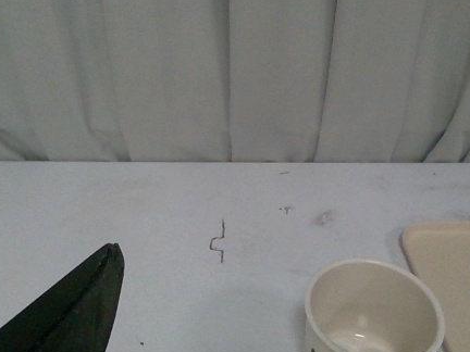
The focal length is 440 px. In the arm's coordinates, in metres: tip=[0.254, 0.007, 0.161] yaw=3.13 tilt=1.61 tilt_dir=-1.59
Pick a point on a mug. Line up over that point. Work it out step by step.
Mug: pixel (372, 329)
Where the gripper would land: below the image
Offset right in the image: about 0.105 m
Offset up in the image: about 0.185 m
Image right, in the arm's axes = (cos(yaw), sin(yaw)) = (cos(3.13), sin(3.13)) = (-1.000, 0.012)
Image up, in the arm's axes = (-sin(yaw), cos(yaw)) = (-0.012, -1.000)
Move = offset right * image right + offset up * image up = 0.105 * (-1.000, 0.012) + 0.185 * (-0.012, -1.000) = (-0.107, -0.184) m
New position = tip + move = (0.254, 0.007) + (-0.107, -0.184) = (0.147, -0.177) m
Distance to move = sqrt((-0.107)^2 + (-0.184)^2) = 0.213 m
Lined up already (within 0.02 m)? 0.213 >= 0.02, so no
